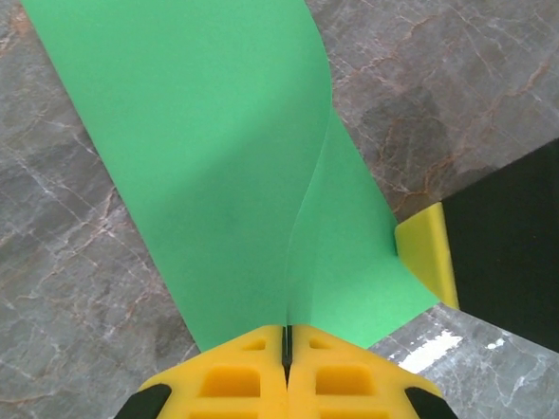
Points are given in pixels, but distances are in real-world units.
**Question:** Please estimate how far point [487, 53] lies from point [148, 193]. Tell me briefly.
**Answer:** ~16.7cm

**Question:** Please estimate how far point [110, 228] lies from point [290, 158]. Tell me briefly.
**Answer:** ~7.6cm

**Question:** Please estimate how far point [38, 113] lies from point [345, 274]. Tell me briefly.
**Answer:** ~13.7cm

